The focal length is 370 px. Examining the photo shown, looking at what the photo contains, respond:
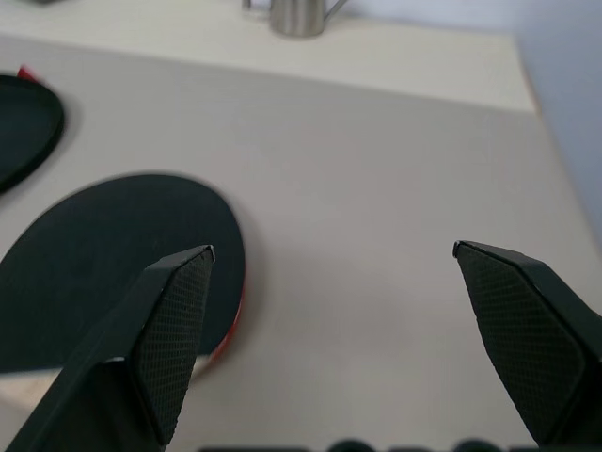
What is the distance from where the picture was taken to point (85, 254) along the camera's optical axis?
0.808ft

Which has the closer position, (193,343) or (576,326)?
(576,326)

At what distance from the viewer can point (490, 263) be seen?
0.09 meters

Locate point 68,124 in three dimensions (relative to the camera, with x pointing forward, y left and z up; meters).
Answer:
(0.336, 0.209, 0.093)

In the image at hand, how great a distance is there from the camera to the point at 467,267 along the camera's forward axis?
0.10 m

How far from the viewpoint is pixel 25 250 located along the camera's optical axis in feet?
0.81

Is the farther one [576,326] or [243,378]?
[243,378]

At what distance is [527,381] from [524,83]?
1.654 ft

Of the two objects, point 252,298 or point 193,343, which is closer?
point 193,343

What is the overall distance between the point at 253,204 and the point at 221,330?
10.9 cm

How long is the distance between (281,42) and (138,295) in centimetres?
48.2

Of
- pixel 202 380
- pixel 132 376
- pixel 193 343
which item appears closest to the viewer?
pixel 132 376

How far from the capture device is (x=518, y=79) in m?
0.47

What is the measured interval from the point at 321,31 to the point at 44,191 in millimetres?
405

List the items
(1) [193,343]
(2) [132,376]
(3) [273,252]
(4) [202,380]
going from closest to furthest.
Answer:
(2) [132,376]
(1) [193,343]
(4) [202,380]
(3) [273,252]

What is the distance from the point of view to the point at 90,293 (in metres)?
0.23

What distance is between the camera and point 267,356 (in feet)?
0.70

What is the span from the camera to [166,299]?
0.07 meters

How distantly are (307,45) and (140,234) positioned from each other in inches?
13.84

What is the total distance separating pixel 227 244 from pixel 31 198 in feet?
0.53

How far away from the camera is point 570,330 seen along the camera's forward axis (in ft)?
0.20

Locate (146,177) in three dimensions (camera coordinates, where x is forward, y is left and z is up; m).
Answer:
(0.295, 0.120, 0.039)

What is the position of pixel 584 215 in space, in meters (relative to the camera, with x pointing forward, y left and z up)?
(0.310, -0.243, 0.009)
